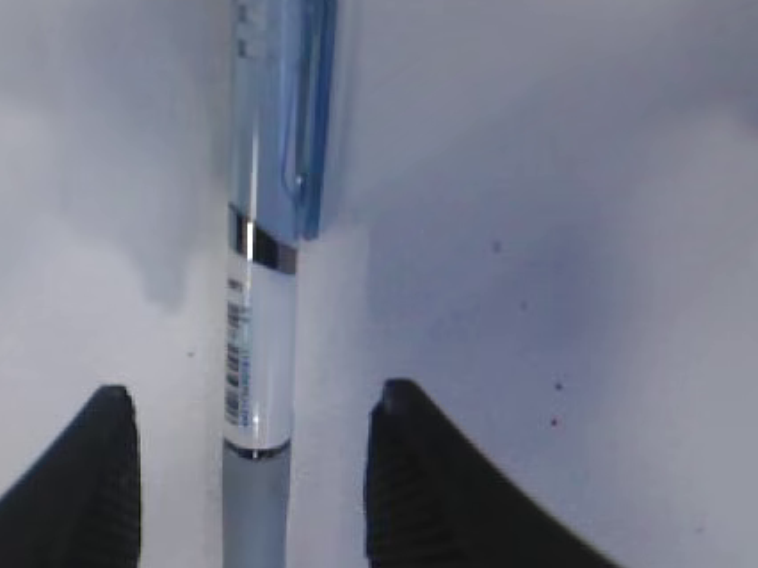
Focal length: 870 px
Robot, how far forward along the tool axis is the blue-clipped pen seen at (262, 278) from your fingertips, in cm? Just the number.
2.2
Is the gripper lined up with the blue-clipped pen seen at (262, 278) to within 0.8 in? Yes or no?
Yes
